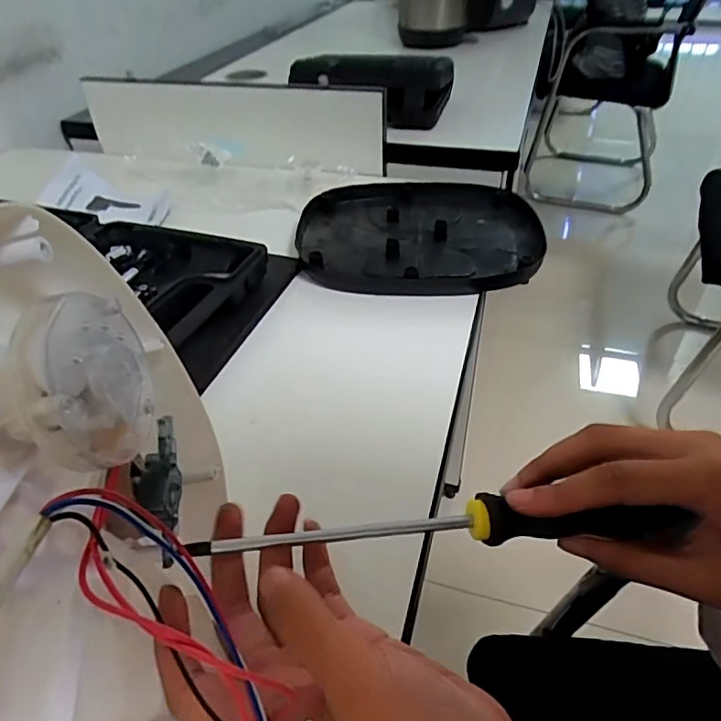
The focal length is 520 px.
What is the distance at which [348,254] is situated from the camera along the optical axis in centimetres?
48.3

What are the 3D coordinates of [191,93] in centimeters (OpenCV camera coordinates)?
(-20.6, -32.6, 64.2)

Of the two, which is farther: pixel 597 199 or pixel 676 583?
pixel 597 199

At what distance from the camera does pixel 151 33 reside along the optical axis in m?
0.941

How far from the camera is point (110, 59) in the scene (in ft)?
3.351

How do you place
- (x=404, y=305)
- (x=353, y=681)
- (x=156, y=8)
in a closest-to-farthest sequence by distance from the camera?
(x=353, y=681), (x=404, y=305), (x=156, y=8)

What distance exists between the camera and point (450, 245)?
48.2 centimetres

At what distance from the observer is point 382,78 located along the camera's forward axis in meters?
0.715

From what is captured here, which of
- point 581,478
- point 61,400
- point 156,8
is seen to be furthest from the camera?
point 156,8

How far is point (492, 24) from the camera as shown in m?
1.198

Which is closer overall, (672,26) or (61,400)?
(61,400)

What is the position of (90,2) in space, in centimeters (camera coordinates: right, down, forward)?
(-46.9, -62.1, 91.0)

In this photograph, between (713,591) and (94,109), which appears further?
(94,109)

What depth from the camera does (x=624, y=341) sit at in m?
2.639

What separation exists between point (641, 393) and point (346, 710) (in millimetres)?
1628

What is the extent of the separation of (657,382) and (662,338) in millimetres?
130

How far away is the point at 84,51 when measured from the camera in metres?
1.008

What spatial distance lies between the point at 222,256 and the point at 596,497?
33.6 cm

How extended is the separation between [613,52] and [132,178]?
6.182 feet

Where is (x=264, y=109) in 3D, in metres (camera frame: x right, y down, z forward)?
(-0.117, -0.308, 0.644)

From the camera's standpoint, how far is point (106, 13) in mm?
922

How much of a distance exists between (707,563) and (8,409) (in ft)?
0.837

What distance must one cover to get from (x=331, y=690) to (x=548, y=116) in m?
2.347
